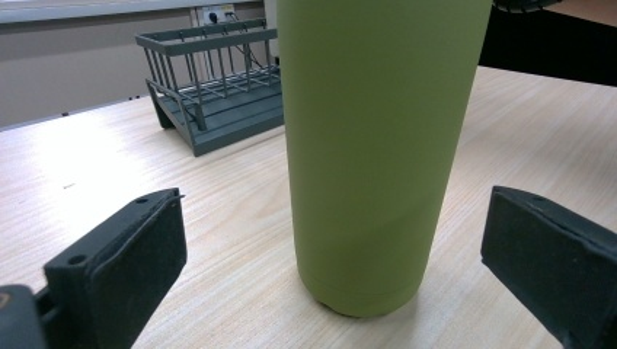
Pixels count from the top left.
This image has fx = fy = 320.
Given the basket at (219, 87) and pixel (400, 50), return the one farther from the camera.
The basket at (219, 87) is the farther one.
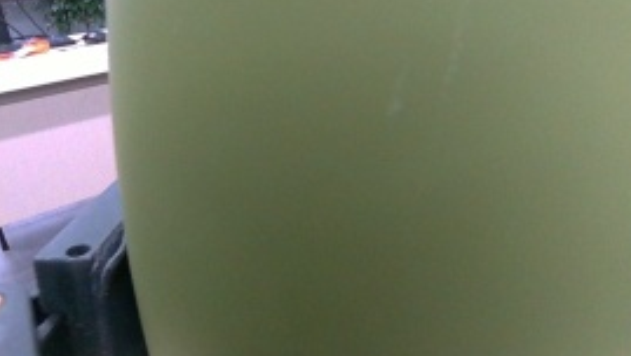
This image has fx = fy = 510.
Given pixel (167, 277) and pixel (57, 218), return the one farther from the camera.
Pixel (57, 218) is the farther one.
